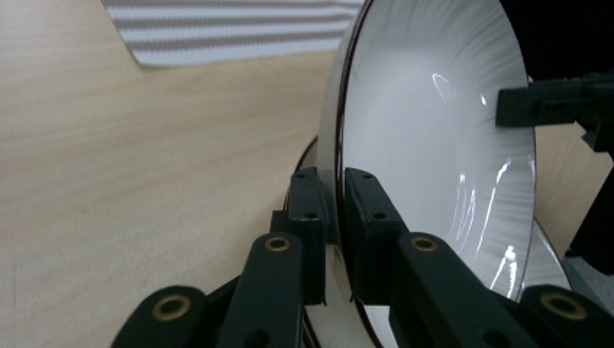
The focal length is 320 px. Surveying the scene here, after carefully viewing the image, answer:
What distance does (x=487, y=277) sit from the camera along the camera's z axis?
19.3 centimetres

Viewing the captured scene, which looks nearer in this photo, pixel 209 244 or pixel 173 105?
pixel 209 244

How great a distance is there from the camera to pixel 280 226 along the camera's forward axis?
0.085 m

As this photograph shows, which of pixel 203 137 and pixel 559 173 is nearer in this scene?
pixel 203 137

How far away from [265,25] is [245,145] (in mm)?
135

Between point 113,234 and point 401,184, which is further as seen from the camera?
point 401,184

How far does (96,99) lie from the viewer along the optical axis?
17.2 centimetres

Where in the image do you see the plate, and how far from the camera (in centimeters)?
[433,145], 18.3 centimeters

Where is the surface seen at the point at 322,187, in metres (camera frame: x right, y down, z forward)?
(0.005, 0.004, 0.097)

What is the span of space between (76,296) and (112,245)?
0.023 meters

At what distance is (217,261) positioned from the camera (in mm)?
153

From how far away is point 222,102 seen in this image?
0.681 ft

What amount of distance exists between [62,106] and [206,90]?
0.256 ft

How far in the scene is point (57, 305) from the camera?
12.0cm

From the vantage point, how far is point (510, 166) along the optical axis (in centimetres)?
20.4

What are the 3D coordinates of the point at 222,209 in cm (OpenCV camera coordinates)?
(-4.5, 1.9, 16.8)

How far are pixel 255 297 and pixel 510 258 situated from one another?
0.199 meters

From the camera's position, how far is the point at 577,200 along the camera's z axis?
1.100 feet
